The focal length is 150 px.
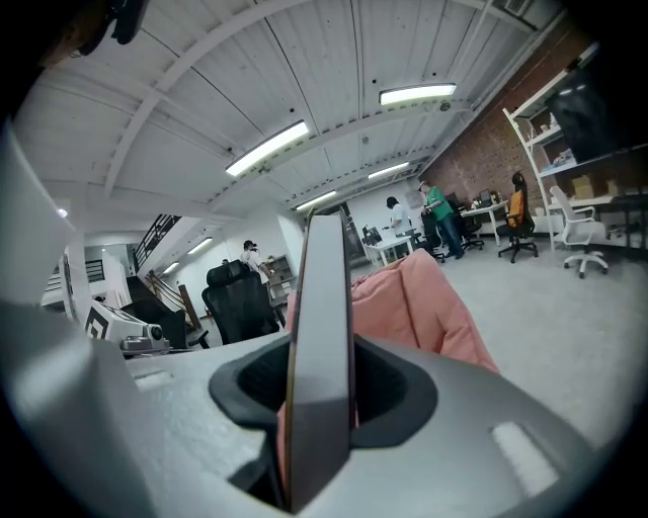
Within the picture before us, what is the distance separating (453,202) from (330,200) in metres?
3.63

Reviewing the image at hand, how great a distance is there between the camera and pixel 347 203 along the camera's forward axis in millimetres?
5058

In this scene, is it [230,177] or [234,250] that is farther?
[234,250]

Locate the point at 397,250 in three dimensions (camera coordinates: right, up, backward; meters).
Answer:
(1.838, 0.320, -3.645)

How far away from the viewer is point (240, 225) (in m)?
4.49

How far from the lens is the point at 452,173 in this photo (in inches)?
126.43

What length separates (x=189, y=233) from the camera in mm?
3756

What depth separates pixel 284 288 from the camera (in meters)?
4.09

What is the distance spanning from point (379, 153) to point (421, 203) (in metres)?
2.31

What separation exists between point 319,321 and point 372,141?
414.6 cm

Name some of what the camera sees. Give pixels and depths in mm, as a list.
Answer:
- pink seat (426, 303): 430 mm

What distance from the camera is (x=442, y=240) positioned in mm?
2975

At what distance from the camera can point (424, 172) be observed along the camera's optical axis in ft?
14.81

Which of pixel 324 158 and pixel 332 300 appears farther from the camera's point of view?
pixel 324 158

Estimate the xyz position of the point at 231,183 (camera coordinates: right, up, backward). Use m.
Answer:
(-2.026, 1.740, -2.847)

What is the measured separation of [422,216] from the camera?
3.05 metres

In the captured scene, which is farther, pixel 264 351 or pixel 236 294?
pixel 236 294

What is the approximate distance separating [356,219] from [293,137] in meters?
3.70
